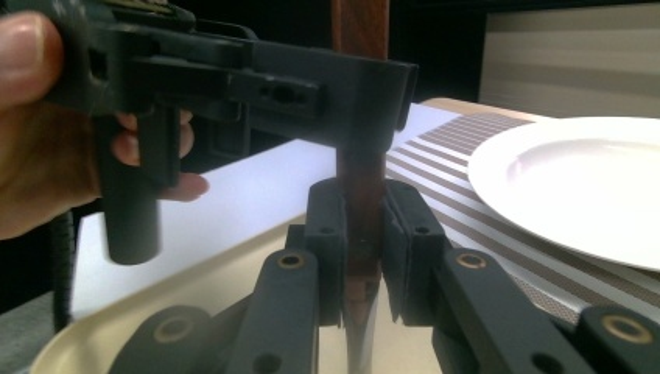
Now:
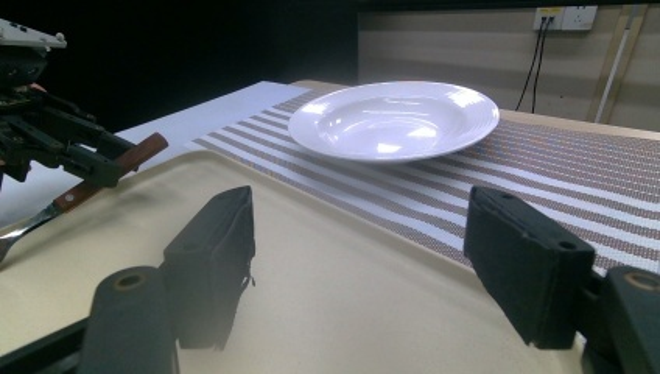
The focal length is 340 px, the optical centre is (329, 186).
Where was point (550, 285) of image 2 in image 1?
on the gripper
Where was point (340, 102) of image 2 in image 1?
[534, 141]
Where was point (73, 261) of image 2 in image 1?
hidden
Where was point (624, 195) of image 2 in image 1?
out of view
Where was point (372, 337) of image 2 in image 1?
out of view
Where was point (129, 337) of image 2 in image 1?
on the gripper
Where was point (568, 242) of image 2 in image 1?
on the gripper
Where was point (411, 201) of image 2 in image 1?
out of view
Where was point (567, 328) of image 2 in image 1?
on the gripper
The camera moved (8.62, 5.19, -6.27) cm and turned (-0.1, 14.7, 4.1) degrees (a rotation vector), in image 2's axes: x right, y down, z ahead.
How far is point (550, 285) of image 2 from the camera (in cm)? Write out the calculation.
Match in image 1: it moves with the camera, so can't triangulate
Depth by eye ≈ 6.7 cm
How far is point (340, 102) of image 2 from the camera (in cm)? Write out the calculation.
Match in image 1: (534, 141)
Lens distortion: small
With the camera's turn undone = (534, 141) rotated by (0.1, -14.7, -4.1) degrees = (426, 135)
Disparity in x = 426 − 340 = 86 px
Pixels from centre = 426 − 329 = 97 px
Depth = (focal length × move right − pixels from centre × move ahead) ÷ disparity = (340 × 8.62 − 97 × (-6.27)) ÷ 86 = (2930.8 − (-608.19)) ÷ 86 = 3538.99 ÷ 86 = 41.2 cm
